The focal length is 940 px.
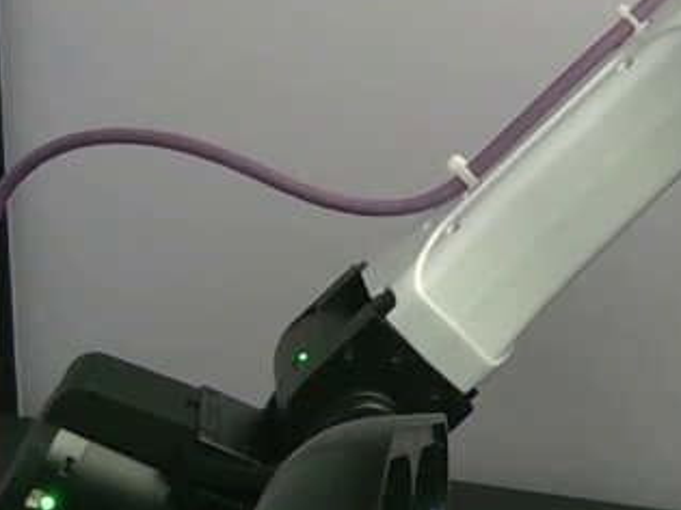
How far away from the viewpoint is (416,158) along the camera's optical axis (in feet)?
2.625

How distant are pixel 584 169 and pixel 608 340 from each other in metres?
0.474

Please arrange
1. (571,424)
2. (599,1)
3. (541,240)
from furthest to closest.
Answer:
1. (571,424)
2. (599,1)
3. (541,240)

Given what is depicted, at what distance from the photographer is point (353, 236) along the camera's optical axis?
83.8cm

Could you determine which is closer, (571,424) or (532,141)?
(532,141)

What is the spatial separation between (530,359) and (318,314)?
465mm

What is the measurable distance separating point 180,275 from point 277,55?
0.225 m

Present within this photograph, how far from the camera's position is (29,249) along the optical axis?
95.6 cm

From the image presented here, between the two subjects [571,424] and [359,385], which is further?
[571,424]

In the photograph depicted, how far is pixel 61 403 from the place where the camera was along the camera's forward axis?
1.195ft

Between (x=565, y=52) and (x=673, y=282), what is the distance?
212 millimetres

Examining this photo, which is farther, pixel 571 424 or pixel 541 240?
pixel 571 424

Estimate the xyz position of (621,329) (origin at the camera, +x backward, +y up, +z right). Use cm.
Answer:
(-78.3, -6.5, 24.0)

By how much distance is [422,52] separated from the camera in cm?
77.6

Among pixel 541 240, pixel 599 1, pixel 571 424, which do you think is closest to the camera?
pixel 541 240

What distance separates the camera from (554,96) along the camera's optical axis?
1.232 ft

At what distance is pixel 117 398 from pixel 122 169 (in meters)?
0.562

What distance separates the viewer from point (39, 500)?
1.171 ft

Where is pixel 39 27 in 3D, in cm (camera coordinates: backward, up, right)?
(-89.3, 20.6, -26.3)

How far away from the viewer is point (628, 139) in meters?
0.345

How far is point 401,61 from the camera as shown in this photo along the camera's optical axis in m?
0.784

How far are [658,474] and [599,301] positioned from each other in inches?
6.52

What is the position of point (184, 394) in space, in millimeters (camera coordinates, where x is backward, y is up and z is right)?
(-396, -54, -59)
